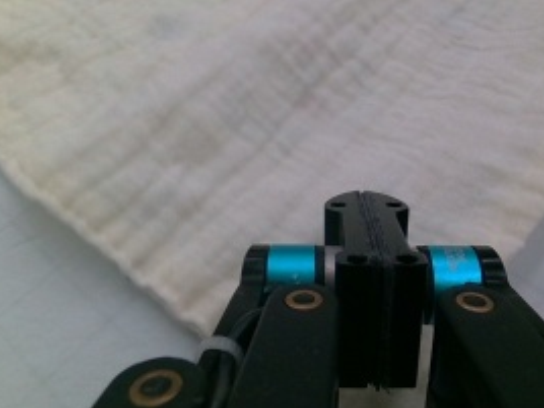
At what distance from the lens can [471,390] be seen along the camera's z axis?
0.058 metres

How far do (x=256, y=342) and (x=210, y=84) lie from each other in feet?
0.404

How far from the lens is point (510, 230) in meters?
0.124

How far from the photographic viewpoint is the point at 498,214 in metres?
0.127

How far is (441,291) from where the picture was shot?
2.84 inches

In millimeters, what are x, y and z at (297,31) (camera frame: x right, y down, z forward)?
(11, -70, 180)

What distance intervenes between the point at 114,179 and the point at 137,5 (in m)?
0.092

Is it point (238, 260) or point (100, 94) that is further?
point (100, 94)

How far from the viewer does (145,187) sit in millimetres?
143

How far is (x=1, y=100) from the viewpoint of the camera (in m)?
0.170

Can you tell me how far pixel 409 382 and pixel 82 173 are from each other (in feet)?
0.389

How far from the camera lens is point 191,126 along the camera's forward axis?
156mm

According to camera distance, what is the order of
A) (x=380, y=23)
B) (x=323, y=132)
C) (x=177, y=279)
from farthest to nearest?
(x=380, y=23), (x=323, y=132), (x=177, y=279)

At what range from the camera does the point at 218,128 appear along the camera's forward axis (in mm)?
154

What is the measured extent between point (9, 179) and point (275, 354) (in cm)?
12.5

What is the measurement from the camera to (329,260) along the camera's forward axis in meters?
0.085

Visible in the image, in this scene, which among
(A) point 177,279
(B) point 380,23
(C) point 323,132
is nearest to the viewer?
(A) point 177,279

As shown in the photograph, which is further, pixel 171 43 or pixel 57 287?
pixel 171 43

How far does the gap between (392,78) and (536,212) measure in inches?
2.78

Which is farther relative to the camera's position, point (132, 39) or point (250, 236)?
point (132, 39)

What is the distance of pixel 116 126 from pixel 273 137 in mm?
54

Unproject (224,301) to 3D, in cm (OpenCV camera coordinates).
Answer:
(-1.3, 2.6, 12.1)

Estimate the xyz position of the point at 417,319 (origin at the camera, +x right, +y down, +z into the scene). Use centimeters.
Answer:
(2.6, 2.1, 7.7)
